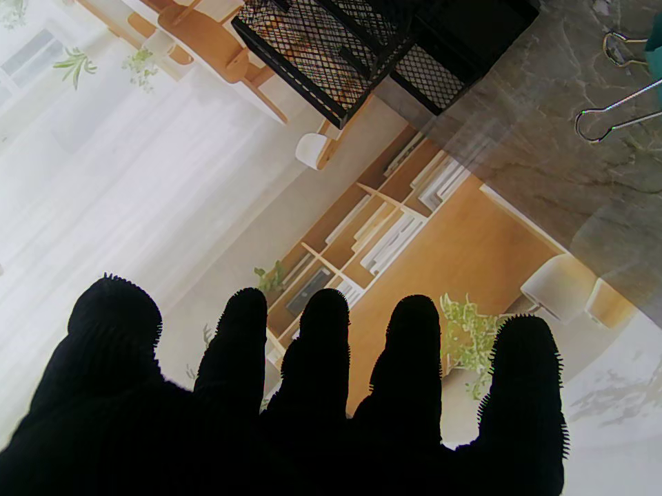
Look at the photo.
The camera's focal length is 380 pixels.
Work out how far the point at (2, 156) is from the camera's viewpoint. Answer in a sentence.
The depth of the point at (2, 156) is 51.8 cm.
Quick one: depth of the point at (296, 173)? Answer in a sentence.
Looking through the camera, the point at (296, 173) is about 51.8 cm away.
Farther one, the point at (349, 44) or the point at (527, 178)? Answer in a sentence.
Checking the point at (349, 44) against the point at (527, 178), the farther from the camera turns out to be the point at (527, 178).
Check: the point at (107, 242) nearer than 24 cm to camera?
no
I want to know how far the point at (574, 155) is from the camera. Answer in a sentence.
The image puts the point at (574, 155) at a depth of 30.0 cm.
